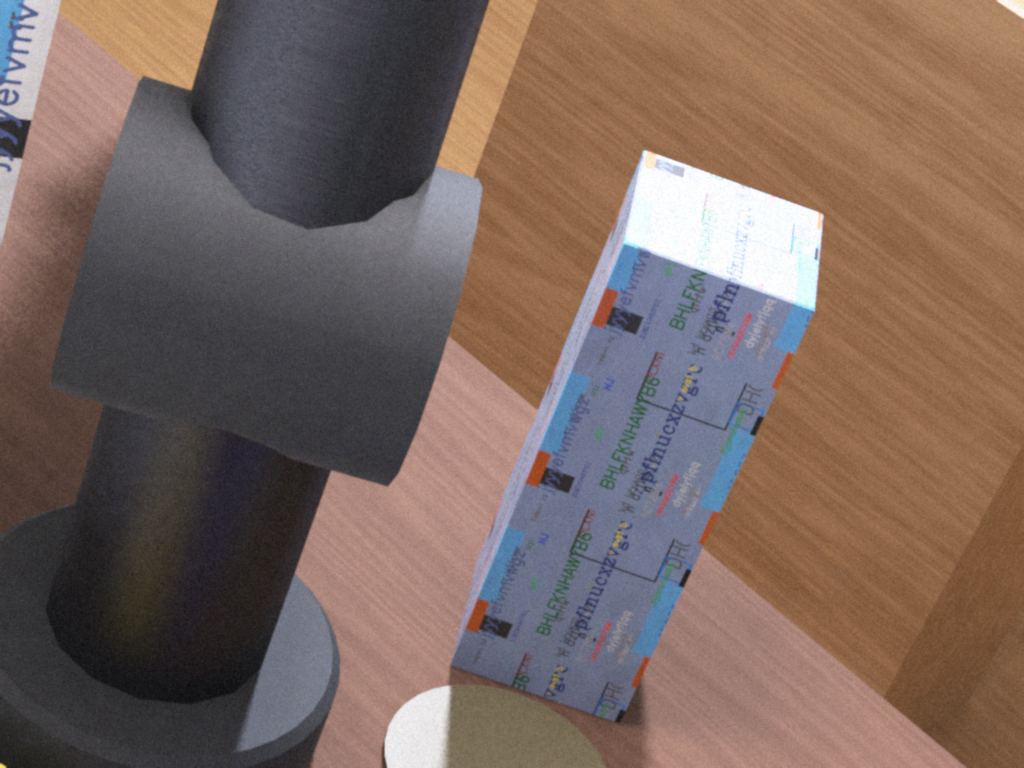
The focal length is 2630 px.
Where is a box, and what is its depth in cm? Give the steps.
Pixel: (639, 435)
Opposite edges: (539, 695), (746, 187)
Size in pixels = √((746 − 539)² + (695 − 187)²) = 549 px
True size ≈ 21.7 cm
Distance from the camera = focal length × true size / size in pixels = 2630 × 21.7 / 549 = 104.0 cm
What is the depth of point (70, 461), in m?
1.048
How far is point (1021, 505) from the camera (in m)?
2.166
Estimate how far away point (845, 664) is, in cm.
223.4
